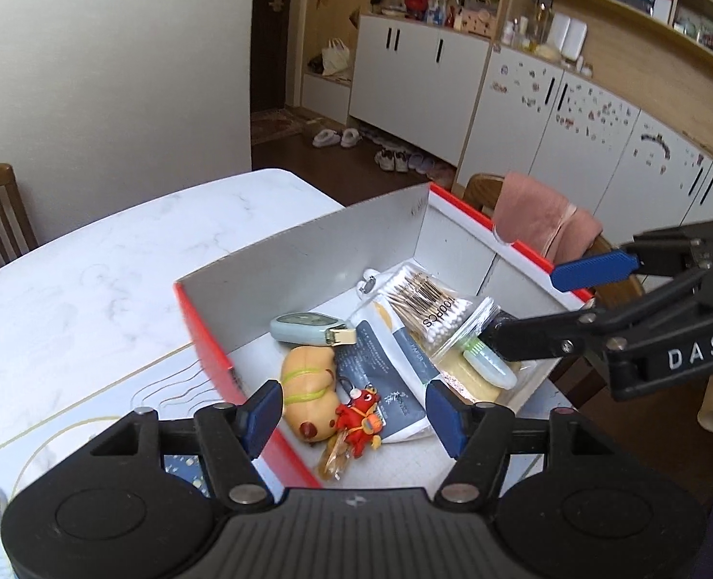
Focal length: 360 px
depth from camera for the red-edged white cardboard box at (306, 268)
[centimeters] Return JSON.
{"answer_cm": 32.9}
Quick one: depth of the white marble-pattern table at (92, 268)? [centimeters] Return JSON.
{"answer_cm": 37.8}
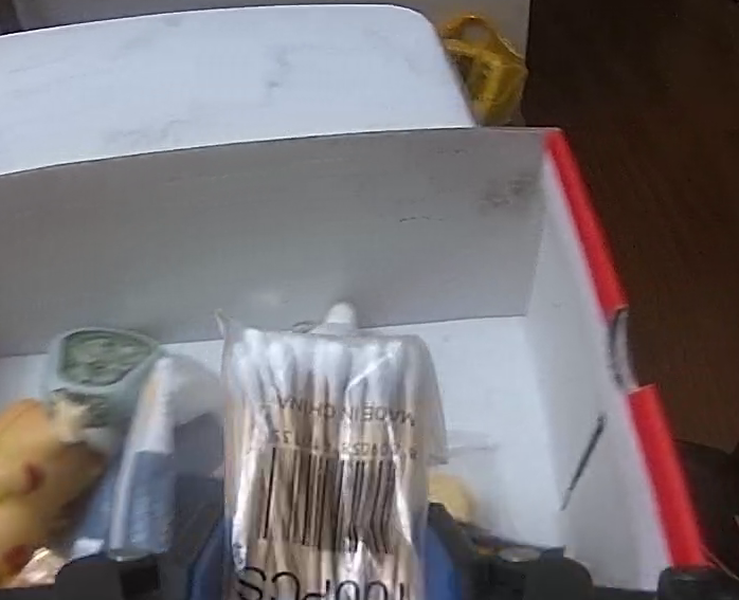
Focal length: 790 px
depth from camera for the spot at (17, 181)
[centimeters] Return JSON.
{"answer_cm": 28.3}
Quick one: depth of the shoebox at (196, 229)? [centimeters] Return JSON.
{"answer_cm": 31.0}
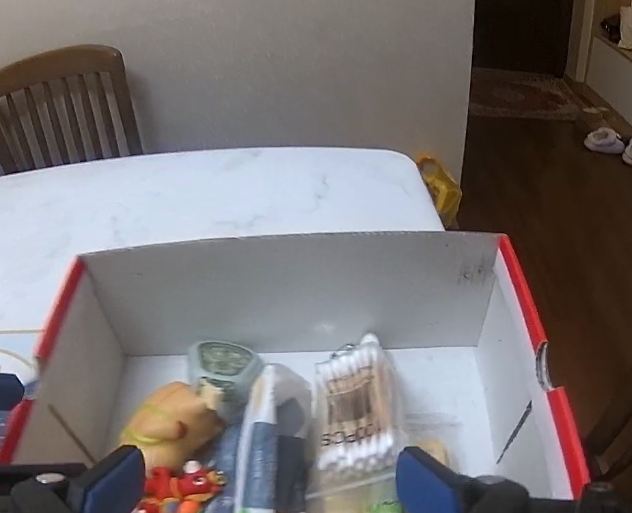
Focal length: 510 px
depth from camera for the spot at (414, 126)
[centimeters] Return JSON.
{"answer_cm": 136.1}
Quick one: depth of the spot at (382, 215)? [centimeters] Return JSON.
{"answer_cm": 51.0}
